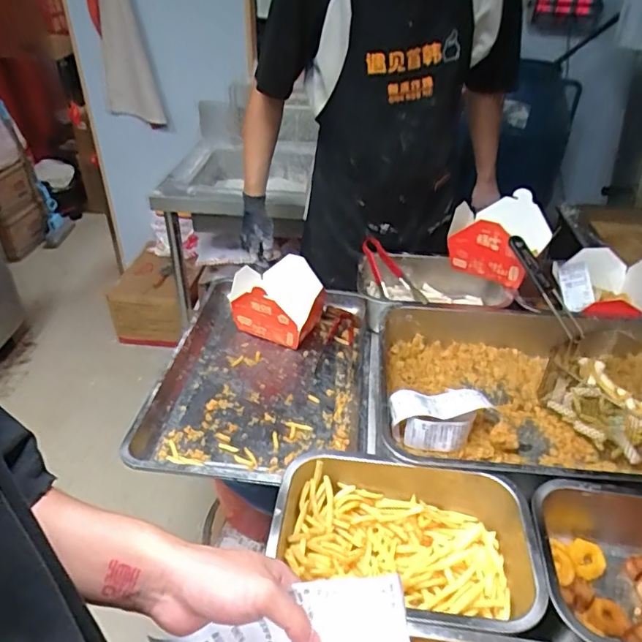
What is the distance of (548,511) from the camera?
688 mm

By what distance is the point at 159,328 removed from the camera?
2.31m

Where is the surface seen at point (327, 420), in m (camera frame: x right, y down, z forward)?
(0.013, 0.188, 0.980)

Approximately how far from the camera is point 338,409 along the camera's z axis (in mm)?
1011

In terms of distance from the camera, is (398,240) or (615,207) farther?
(615,207)

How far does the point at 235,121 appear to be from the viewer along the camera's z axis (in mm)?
2416

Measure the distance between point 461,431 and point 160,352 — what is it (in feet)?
5.95

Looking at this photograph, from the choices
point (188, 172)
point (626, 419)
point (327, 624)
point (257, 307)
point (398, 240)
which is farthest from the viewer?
point (188, 172)

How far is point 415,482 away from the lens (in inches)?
28.96

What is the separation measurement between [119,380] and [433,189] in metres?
1.74

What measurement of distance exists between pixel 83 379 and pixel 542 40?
2337 millimetres

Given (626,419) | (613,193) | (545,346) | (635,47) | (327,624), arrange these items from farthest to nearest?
(613,193) > (635,47) > (545,346) > (626,419) > (327,624)

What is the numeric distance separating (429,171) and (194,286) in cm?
125.4

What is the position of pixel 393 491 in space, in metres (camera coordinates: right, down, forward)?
(0.104, 0.245, 0.749)

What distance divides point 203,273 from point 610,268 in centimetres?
153.8

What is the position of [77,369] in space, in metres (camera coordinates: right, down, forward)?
(-1.158, 0.231, 2.468)

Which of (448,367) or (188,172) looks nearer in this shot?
(448,367)

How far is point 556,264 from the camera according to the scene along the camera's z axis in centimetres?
110.9

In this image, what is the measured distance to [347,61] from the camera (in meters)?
1.19

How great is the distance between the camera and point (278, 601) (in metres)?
0.37

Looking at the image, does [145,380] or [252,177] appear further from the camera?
[145,380]

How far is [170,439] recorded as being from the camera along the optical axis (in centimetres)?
92.2

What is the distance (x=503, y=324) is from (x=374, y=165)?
0.46 m
